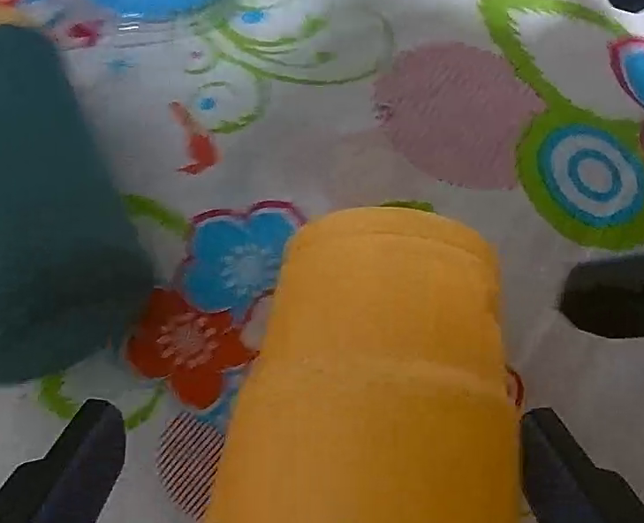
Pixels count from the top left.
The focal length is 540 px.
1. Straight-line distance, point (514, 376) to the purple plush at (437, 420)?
not in this picture
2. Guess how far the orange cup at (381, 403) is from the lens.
0.086 m
